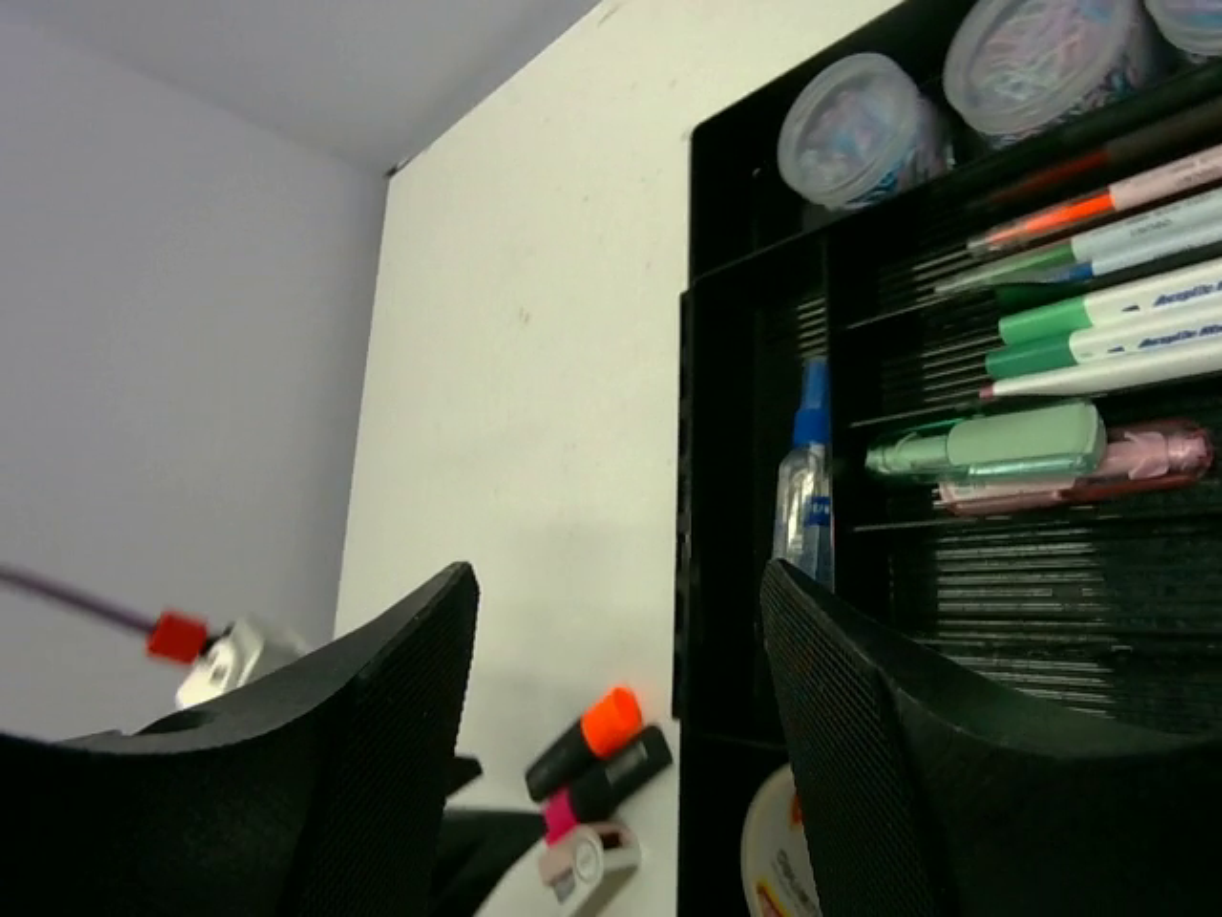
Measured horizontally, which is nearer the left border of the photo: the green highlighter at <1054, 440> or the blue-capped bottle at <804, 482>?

the blue-capped bottle

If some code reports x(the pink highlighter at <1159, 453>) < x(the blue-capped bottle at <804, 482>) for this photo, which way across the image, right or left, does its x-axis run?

left

